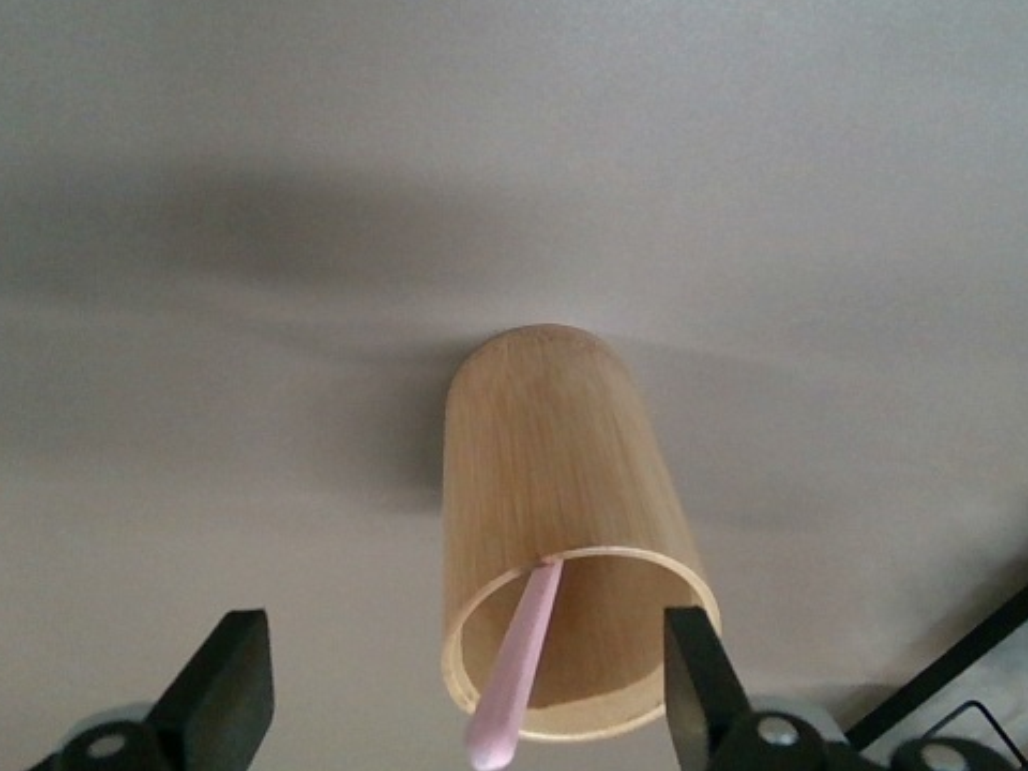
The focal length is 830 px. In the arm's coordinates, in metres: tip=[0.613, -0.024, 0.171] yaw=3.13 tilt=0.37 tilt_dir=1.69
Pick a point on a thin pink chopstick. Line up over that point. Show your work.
Thin pink chopstick: pixel (512, 671)
Where the gripper would land: (465, 280)
Offset right in the image ≈ 0.008 m
Offset up in the image ≈ 0.001 m
Image right, in the arm's axes = (cos(yaw), sin(yaw)) = (cos(3.13), sin(3.13)) = (-1.000, 0.012)
Image up, in the arm's axes = (-sin(yaw), cos(yaw)) = (-0.012, -1.000)
Move = offset right · image right + offset up · image up = 0.008 · (-1.000, 0.012) + 0.001 · (-0.012, -1.000) = (-0.008, -0.001) m
Target = tip + move = (0.613, -0.024) + (-0.008, -0.001) = (0.605, -0.025) m
Distance to move = √((-0.008)² + (-0.001)²) = 0.008 m
Lined up before moving (within 0.02 m)? 0.008 < 0.02, so yes
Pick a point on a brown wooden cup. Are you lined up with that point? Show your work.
Brown wooden cup: pixel (553, 478)
Where the gripper would land: (465, 280)
Offset right in the image ≈ 0.024 m
Offset up in the image ≈ -0.023 m
Image right, in the arm's axes = (cos(yaw), sin(yaw)) = (cos(3.13), sin(3.13)) = (-1.000, 0.012)
Image up, in the arm's axes = (-sin(yaw), cos(yaw)) = (-0.012, -1.000)
Move = offset right · image right + offset up · image up = 0.024 · (-1.000, 0.012) + (-0.023) · (-0.012, -1.000) = (-0.024, 0.023) m
Target = tip + move = (0.613, -0.024) + (-0.024, 0.023) = (0.589, -0.001) m
Distance to move = √((-0.024)² + 0.023²) = 0.033 m
Lined up (within 0.02 m)? 0.033 ≥ 0.02, so no
